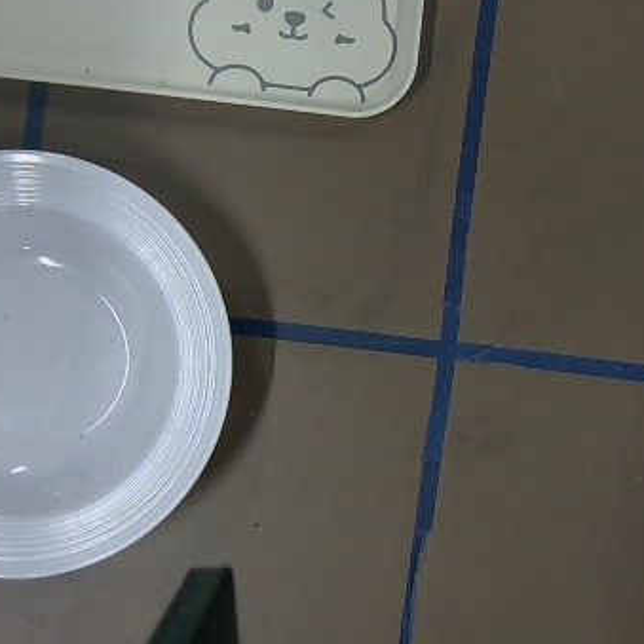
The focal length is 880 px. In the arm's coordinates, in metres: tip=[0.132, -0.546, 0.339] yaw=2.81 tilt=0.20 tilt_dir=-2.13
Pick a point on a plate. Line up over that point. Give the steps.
Plate: at (19, 358)
Going straight down, the gripper lands at: (431, 414)
Gap right in the image ≈ -0.226 m
Gap up in the image ≈ 0.037 m
Image right, in the arm's axes = (cos(yaw), sin(yaw)) = (cos(2.81), sin(2.81)) = (-0.946, 0.326)
Image up, in the arm's axes = (-sin(yaw), cos(yaw)) = (-0.326, -0.946)
Move = gap right × image right + gap up × image up = -0.226 × (-0.946, 0.326) + 0.037 × (-0.326, -0.946) = (0.202, -0.109) m
Goal = tip + move = (0.132, -0.546) + (0.202, -0.109) = (0.334, -0.655) m
Length of the move = √(0.202² + (-0.109)²) = 0.230 m
Already lined up (within 0.02 m)? 0.230 ≥ 0.02, so no
